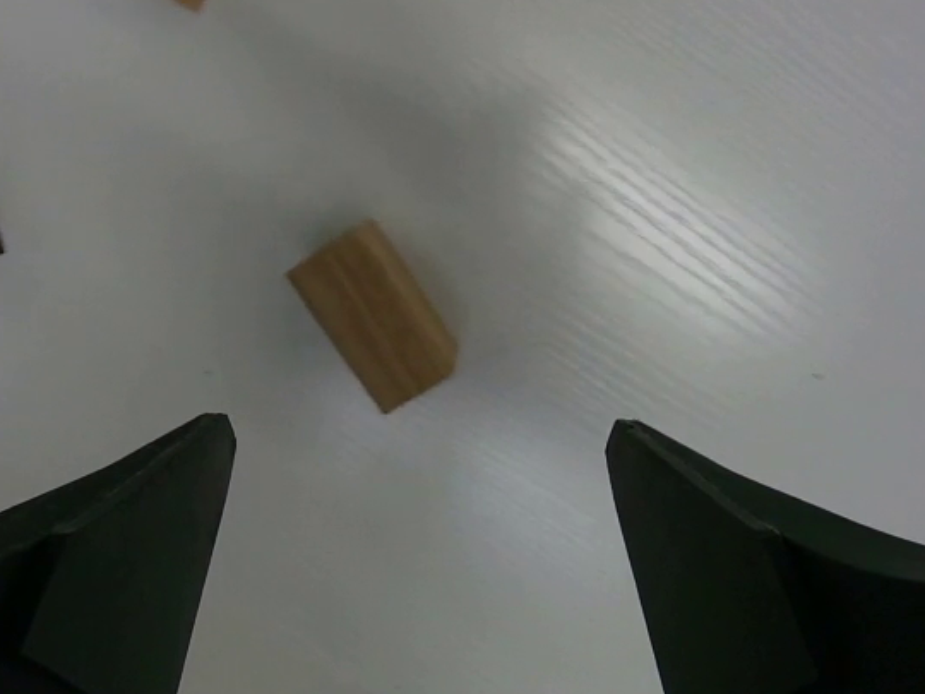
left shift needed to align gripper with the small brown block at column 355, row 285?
yes
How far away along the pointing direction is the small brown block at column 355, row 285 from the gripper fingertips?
7.7 cm
